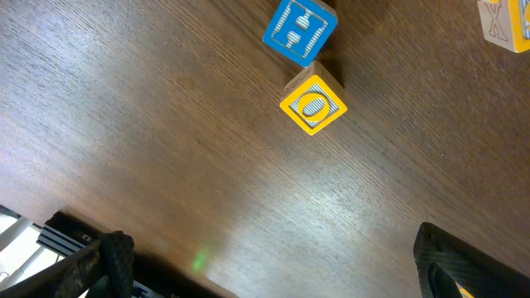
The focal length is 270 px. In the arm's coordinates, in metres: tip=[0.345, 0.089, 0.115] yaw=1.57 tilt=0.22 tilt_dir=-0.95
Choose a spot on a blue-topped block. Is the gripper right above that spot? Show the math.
Blue-topped block: at (304, 21)
Where the gripper would land: (290, 123)
Error right in the image ≈ 0.004 m
Error up in the image ≈ 0.060 m
Image right, in the arm's axes = (cos(yaw), sin(yaw)) = (cos(1.57), sin(1.57)) = (0.001, 1.000)
Image up, in the arm's axes = (-sin(yaw), cos(yaw)) = (-1.000, 0.001)
Move = error right · image right + error up · image up = 0.004 · (0.001, 1.000) + 0.060 · (-1.000, 0.001) = (-0.060, 0.004) m
New position = tip + move = (0.345, 0.089) + (-0.060, 0.004) = (0.285, 0.093) m
Length of the move = √((-0.060)² + 0.004²) = 0.060 m
Lined up (within 0.02 m)? 0.060 ≥ 0.02, so no
